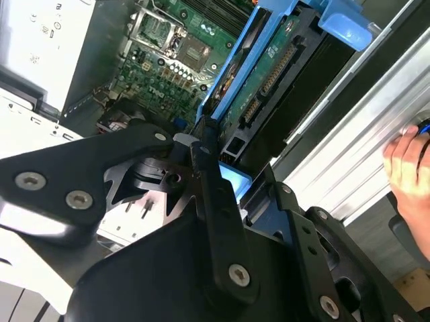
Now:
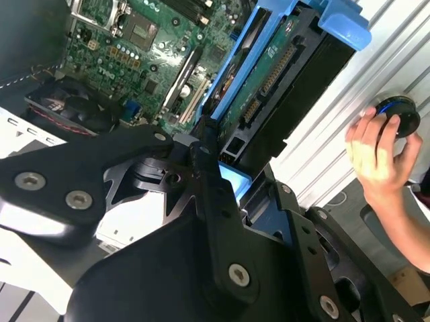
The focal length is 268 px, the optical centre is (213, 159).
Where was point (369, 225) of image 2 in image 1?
[398, 236]
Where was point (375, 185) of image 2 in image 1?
[413, 199]
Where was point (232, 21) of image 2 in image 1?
hidden
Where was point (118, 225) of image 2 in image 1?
hidden
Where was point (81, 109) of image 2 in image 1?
hidden
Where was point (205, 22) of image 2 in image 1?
hidden
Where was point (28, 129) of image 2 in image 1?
hidden
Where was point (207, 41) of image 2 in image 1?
hidden
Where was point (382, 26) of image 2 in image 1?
[428, 49]
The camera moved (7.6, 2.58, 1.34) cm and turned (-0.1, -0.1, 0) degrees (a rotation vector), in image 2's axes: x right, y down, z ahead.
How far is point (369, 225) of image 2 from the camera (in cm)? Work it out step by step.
Same point in image 1: (398, 236)
Lens distortion: small
Corrected for the turn = (398, 236) rotated by (0.1, 0.1, 0) degrees = (399, 236)
Disparity in x = 399 - 369 = 30 px
Pixels from centre = 399 - 213 = 186 px
Depth = (focal length · move right - pixels from centre · move ahead) / disparity = (268 · 7.6 - 186 · 1.34) / 30 = (2036.8 - 249.24) / 30 = 1787.56 / 30 = 59.6 cm
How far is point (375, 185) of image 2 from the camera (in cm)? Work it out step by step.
Same point in image 1: (413, 199)
Lens distortion: small
Corrected for the turn = (413, 199) rotated by (0.1, 0.1, 0) degrees = (414, 199)
Disparity in x = 414 - 375 = 39 px
Pixels from centre = 414 - 213 = 201 px
Depth = (focal length · move right - pixels from centre · move ahead) / disparity = (268 · 7.6 - 201 · 1.34) / 39 = (2036.8 - 269.34) / 39 = 1767.46 / 39 = 45.3 cm
